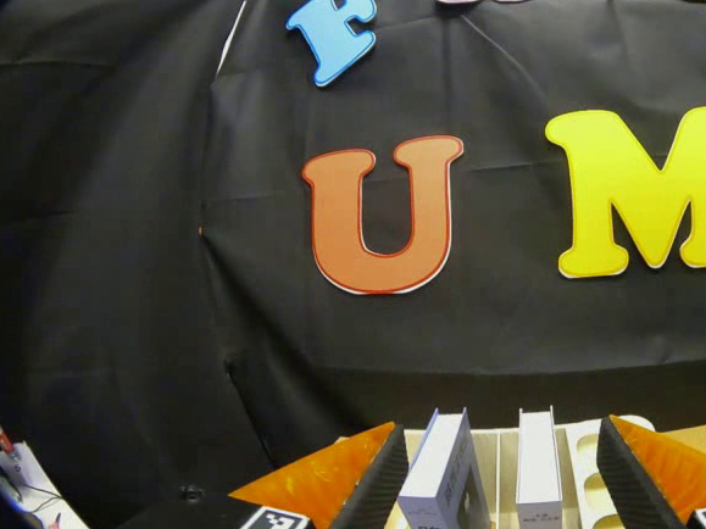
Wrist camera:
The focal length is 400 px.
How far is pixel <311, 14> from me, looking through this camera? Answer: It's about 585 mm away.
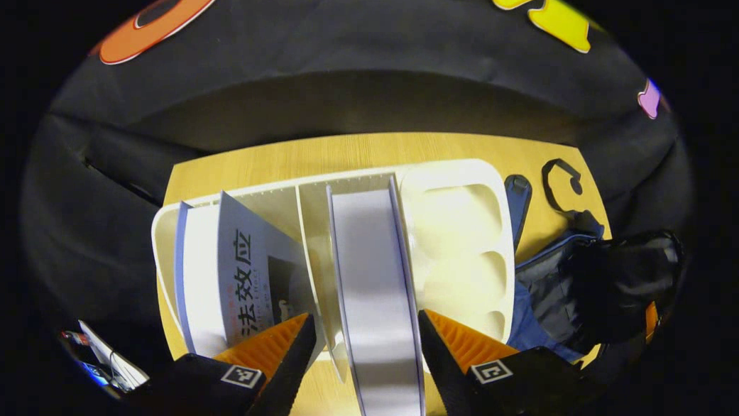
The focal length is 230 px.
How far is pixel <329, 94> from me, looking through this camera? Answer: It's about 282 mm away.
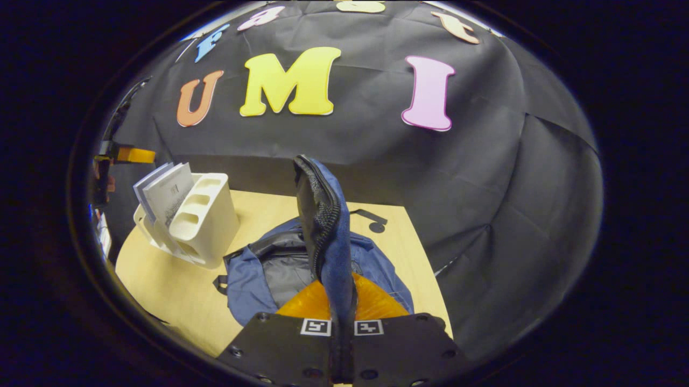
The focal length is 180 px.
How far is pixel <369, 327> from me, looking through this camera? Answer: It's about 63 mm away.
